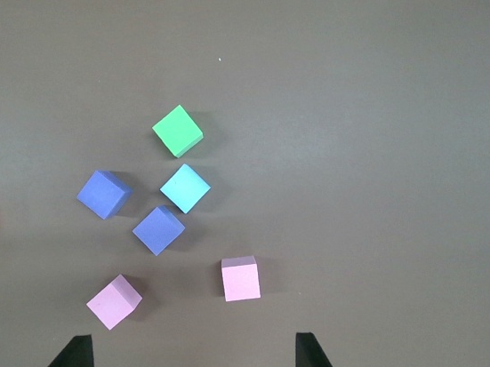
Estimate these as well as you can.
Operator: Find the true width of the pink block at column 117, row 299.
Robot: ~3.0 in
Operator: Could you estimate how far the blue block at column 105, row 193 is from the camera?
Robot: ~22.8 in
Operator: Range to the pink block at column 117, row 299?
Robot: ~23.4 in
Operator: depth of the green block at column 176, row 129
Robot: ~22.1 in
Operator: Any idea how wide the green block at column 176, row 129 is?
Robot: ~2.3 in
